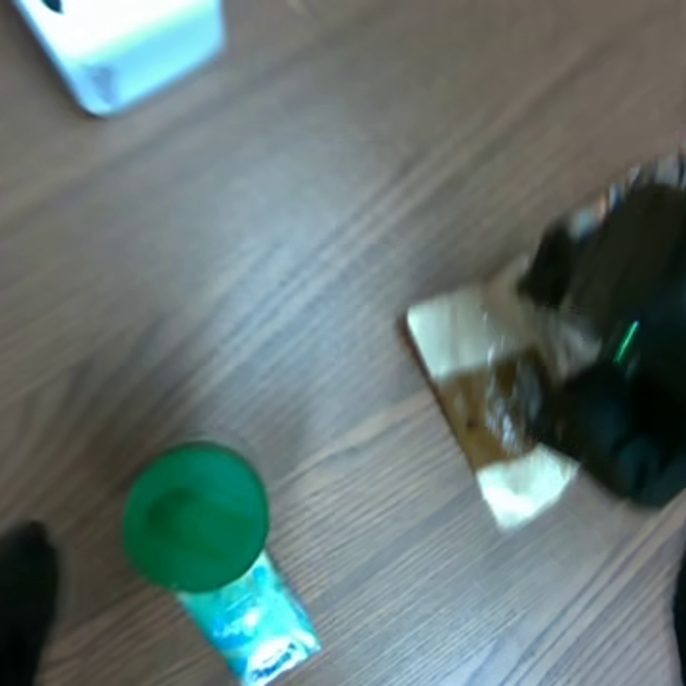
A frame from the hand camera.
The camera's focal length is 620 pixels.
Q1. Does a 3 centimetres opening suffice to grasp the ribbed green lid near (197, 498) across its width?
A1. no

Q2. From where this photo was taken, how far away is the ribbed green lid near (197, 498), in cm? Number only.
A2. 27.9

